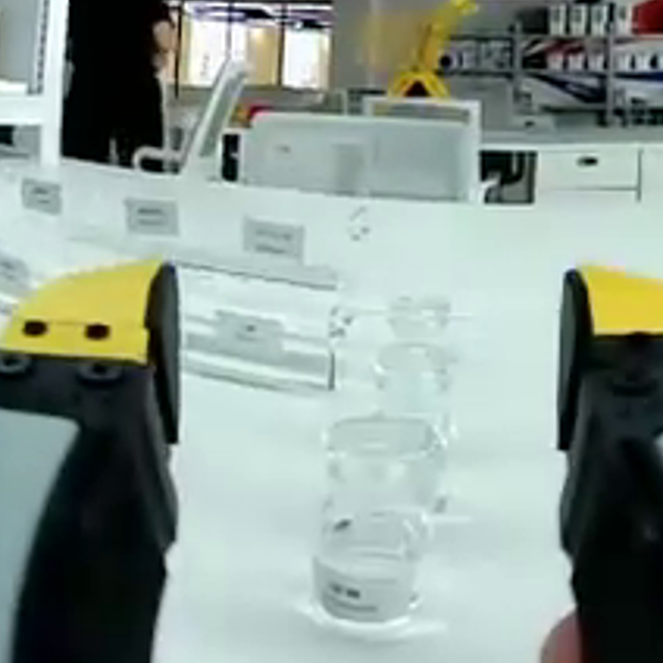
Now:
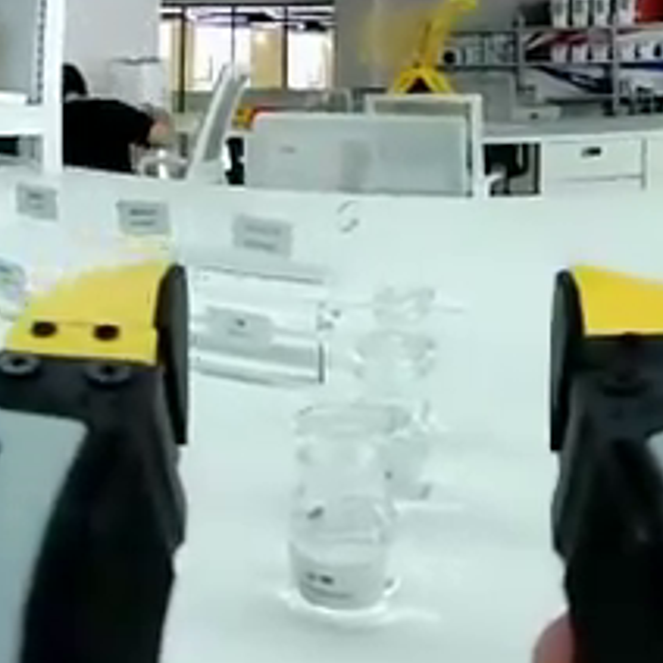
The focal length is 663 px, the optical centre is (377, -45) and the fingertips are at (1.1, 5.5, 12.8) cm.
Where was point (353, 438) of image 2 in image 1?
[383, 455]
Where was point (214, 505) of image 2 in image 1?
[223, 511]
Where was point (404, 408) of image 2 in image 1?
[428, 422]
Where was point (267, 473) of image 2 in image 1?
[284, 483]
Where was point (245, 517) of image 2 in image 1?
[265, 528]
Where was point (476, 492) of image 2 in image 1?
[488, 503]
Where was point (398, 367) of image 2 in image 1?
[421, 380]
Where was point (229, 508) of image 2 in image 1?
[245, 517]
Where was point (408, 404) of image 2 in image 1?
[430, 418]
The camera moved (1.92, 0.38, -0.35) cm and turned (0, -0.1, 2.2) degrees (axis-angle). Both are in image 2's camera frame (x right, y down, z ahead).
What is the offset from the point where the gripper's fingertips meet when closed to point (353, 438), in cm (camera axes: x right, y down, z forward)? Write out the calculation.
In image 1: (383, 455)
Lens distortion: too large to triangulate
Depth ≈ 18.3 cm
Right of the camera ≈ -0.8 cm
Down from the camera ≈ 16.6 cm
Offset = (right, down, depth) - fingertips = (-0.8, 16.6, 18.3) - (1.1, 5.5, 12.8) = (-1.9, 11.1, 5.5) cm
Between the fingers? no
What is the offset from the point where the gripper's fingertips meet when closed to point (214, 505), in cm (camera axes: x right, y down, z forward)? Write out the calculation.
In image 1: (223, 511)
Lens distortion: too large to triangulate
Depth ≈ 23.1 cm
Right of the camera ≈ -7.9 cm
Down from the camera ≈ 26.7 cm
Offset = (right, down, depth) - fingertips = (-7.9, 26.7, 23.1) - (1.1, 5.5, 12.8) = (-9.0, 21.2, 10.3) cm
Between the fingers? no
